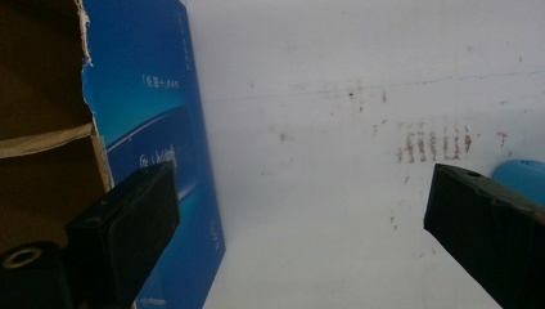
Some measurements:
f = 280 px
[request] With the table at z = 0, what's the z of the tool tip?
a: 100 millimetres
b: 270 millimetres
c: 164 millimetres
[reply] c
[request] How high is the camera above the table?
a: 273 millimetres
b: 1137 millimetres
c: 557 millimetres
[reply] a
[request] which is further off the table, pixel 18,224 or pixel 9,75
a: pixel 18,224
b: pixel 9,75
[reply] a
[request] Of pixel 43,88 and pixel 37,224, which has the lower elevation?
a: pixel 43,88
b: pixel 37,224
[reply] a
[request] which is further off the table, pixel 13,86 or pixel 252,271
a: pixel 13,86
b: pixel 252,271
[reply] a
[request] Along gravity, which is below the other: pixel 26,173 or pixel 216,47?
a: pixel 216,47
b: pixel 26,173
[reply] a
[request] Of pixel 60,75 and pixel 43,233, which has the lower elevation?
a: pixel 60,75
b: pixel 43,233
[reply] a
